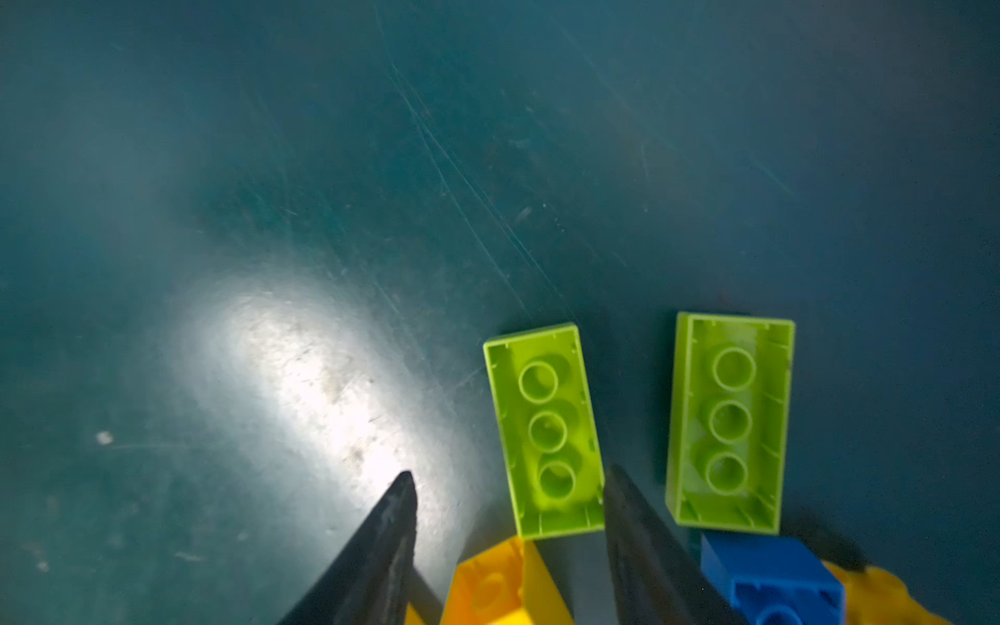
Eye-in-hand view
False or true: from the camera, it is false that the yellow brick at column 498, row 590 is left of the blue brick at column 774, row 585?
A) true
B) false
B) false
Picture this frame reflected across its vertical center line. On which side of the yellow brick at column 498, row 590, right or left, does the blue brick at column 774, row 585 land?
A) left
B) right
A) left
